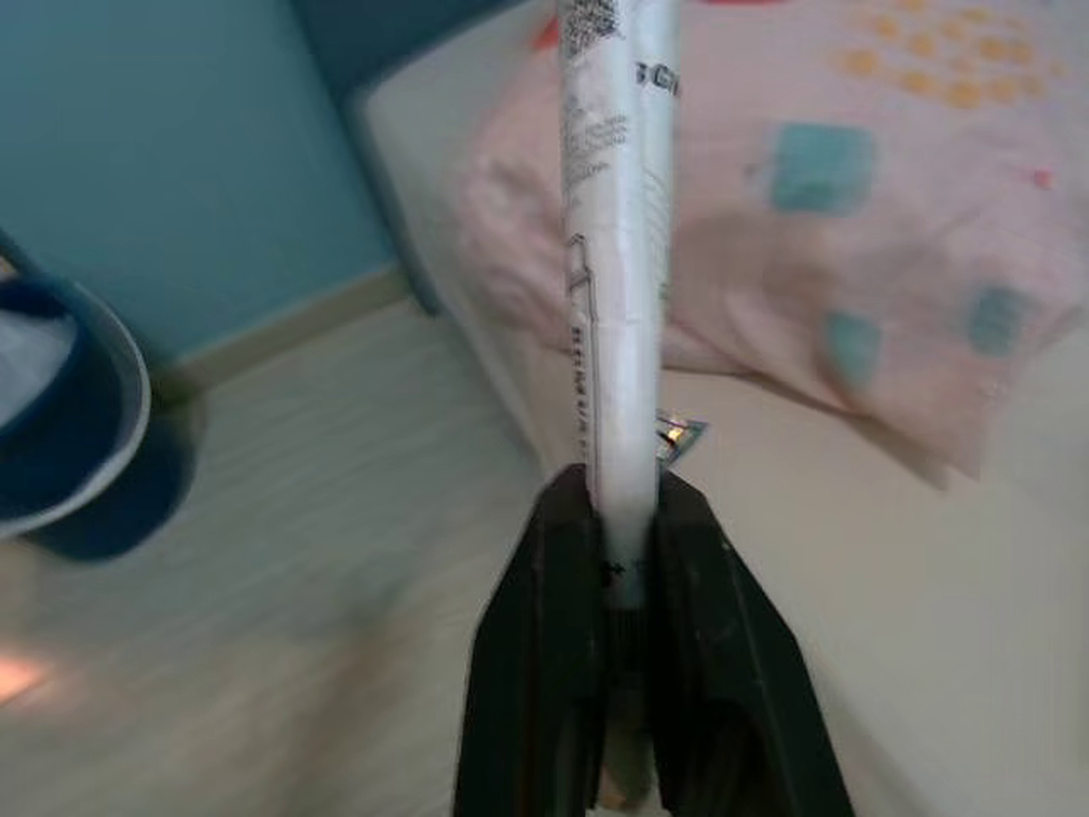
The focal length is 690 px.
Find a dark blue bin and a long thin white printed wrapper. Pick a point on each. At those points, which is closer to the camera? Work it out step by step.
Dark blue bin: pixel (55, 443), depth ≈ 79.3 cm
Long thin white printed wrapper: pixel (615, 276), depth ≈ 8.6 cm
Depths: 8.6 < 79.3
Closer to the camera: long thin white printed wrapper
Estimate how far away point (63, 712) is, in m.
0.848
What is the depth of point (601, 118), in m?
0.090
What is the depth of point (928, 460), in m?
0.354
